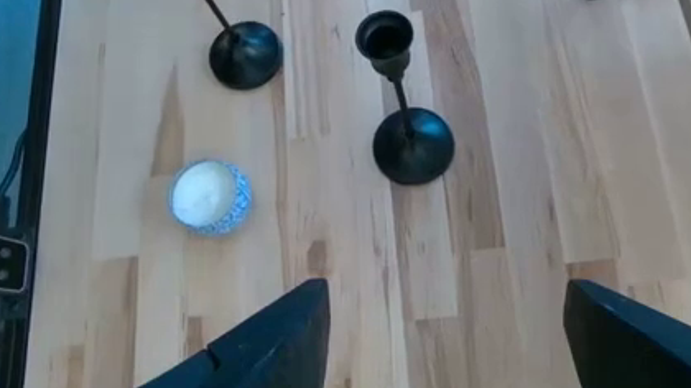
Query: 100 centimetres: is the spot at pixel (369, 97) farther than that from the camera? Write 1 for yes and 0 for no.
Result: 0
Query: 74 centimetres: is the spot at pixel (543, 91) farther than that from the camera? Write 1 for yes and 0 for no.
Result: 0
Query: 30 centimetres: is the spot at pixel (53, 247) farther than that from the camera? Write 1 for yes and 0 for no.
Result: 1
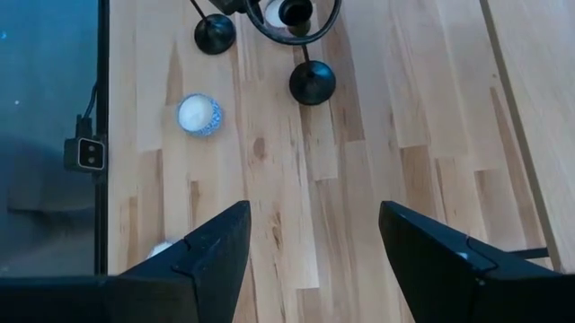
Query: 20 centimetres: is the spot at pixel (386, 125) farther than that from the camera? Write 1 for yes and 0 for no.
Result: 1
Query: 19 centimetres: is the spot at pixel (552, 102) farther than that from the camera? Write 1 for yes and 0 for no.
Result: 1
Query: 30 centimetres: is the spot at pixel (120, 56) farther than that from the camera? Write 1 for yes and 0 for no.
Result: 1
